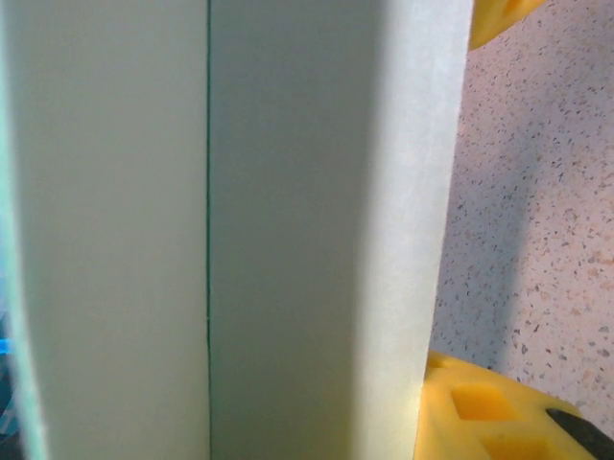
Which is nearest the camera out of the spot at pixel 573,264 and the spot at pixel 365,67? the spot at pixel 365,67
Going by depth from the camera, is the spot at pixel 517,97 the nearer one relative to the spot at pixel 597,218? no
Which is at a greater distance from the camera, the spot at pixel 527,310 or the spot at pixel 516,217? the spot at pixel 516,217
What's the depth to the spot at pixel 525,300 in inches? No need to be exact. roughly 8 inches
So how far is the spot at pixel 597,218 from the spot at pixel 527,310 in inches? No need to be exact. roughly 2 inches
